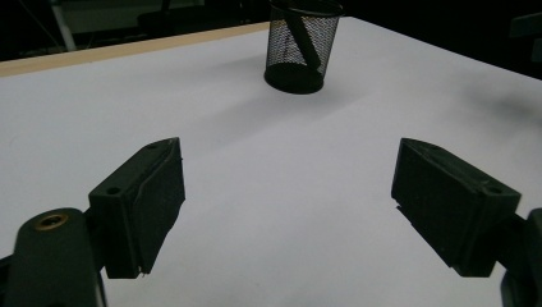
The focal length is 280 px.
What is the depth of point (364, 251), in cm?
19.9
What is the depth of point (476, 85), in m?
0.452
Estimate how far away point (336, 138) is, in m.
0.298
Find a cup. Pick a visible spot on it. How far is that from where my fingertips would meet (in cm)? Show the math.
Where the fingertips would meet: pixel (295, 158), depth ~ 11.2 cm
Cup: pixel (302, 44), depth ~ 31.9 cm
Ahead = object depth - fingertip depth = 31.9 - 11.2 = 20.7 cm
Right of the fingertips ~ 2.6 cm
Down from the fingertips ~ -12.8 cm
Distance = sqrt(ahead**2 + right**2 + down**2) = sqrt(20.7**2 + 2.6**2 + (-12.8)**2) = 24.5 cm
